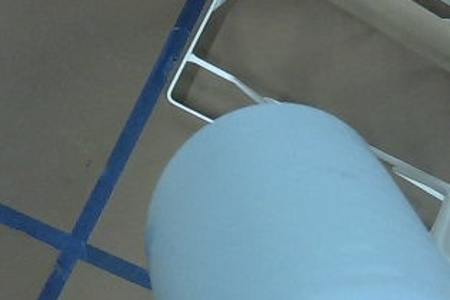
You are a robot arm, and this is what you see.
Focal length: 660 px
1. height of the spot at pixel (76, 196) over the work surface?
roughly 0 cm
